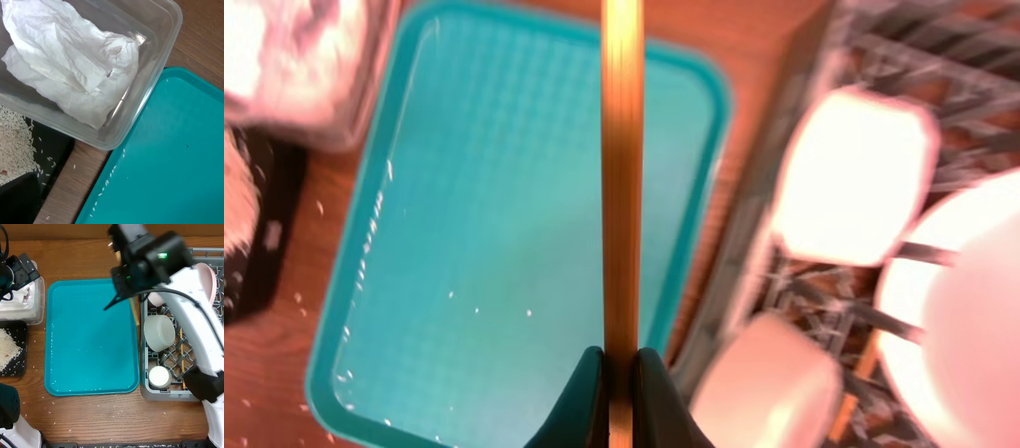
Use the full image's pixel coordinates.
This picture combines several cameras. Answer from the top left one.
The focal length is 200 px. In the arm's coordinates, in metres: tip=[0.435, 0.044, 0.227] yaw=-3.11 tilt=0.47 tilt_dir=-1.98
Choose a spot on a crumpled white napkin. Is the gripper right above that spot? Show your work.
Crumpled white napkin: at (75, 68)
Where the gripper would land: (110, 138)
Gap right in the image ~ -0.040 m
Gap up in the image ~ 0.083 m
Image right, in the arm's axes = (cos(yaw), sin(yaw)) = (cos(-3.11), sin(-3.11)) = (-1.000, -0.032)
Image up, in the arm's axes = (-sin(yaw), cos(yaw)) = (0.032, -1.000)
Move = gap right * image right + gap up * image up = -0.040 * (-1.000, -0.032) + 0.083 * (0.032, -1.000) = (0.043, -0.082) m
New position = tip + move = (0.435, 0.044) + (0.043, -0.082) = (0.478, -0.038) m
Distance to move = sqrt(0.043**2 + (-0.082)**2) = 0.093 m
Lined up (within 0.02 m)? 0.093 >= 0.02, so no
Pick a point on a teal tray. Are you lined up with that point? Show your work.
Teal tray: at (198, 155)
Where the gripper would land: (110, 138)
Gap right in the image ~ 0.163 m
Gap up in the image ~ -0.048 m
Image right, in the arm's axes = (cos(yaw), sin(yaw)) = (cos(-3.11), sin(-3.11)) = (-1.000, -0.032)
Image up, in the arm's axes = (-sin(yaw), cos(yaw)) = (0.032, -1.000)
Move = gap right * image right + gap up * image up = 0.163 * (-1.000, -0.032) + (-0.048) * (0.032, -1.000) = (-0.165, 0.043) m
New position = tip + move = (0.435, 0.044) + (-0.165, 0.043) = (0.270, 0.087) m
Distance to move = sqrt((-0.165)**2 + 0.043**2) = 0.171 m
Lined up (within 0.02 m)? 0.171 >= 0.02, so no
